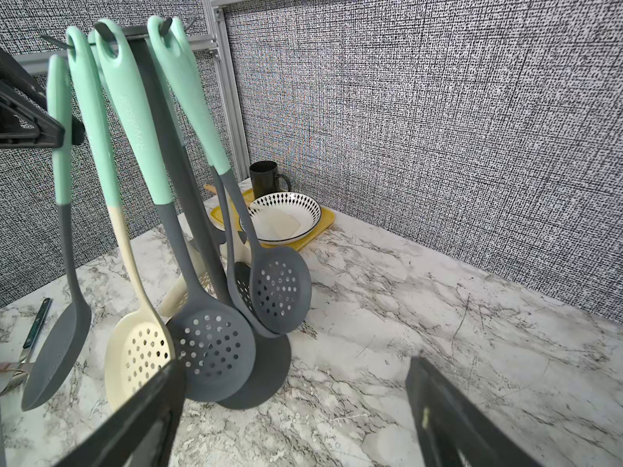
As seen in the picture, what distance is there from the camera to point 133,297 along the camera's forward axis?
530mm

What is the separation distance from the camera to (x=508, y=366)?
40.6cm

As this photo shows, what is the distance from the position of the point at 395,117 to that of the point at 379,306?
1.176 ft

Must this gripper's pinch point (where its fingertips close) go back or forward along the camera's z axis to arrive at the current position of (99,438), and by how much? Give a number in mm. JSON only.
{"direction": "back", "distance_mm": 36}

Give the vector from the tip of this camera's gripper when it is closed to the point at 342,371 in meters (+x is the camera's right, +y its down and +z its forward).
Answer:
(0.051, 0.147, 0.310)

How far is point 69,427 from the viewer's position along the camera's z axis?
35.6cm

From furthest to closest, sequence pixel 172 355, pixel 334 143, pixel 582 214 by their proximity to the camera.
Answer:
pixel 334 143 → pixel 582 214 → pixel 172 355

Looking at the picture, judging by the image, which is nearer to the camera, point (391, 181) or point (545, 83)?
point (545, 83)

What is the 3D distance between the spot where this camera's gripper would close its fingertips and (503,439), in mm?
59

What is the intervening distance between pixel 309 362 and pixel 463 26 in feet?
1.804

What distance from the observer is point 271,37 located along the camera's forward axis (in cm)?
65.1

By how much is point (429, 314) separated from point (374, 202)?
11.44 inches

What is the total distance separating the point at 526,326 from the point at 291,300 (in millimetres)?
398

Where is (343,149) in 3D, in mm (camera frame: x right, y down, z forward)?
(79, -201, 666)

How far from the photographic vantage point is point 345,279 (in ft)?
1.793

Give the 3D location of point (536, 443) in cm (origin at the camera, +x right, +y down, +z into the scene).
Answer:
(27.1, 23.7, 33.8)

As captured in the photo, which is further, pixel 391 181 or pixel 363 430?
pixel 391 181

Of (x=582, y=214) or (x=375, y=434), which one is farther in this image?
(x=582, y=214)

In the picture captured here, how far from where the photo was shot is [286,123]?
752mm

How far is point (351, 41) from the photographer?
535 mm

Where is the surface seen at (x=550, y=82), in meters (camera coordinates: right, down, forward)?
(0.341, -0.202, 0.388)

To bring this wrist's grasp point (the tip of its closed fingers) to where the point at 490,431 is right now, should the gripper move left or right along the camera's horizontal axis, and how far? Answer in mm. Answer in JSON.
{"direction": "right", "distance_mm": 47}

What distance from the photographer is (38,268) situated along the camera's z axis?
595 mm

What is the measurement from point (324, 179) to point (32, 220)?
2.326 feet

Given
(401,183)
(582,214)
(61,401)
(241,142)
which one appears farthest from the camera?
(241,142)

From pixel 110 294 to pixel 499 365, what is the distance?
72.0 centimetres

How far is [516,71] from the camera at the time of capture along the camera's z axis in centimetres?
40.4
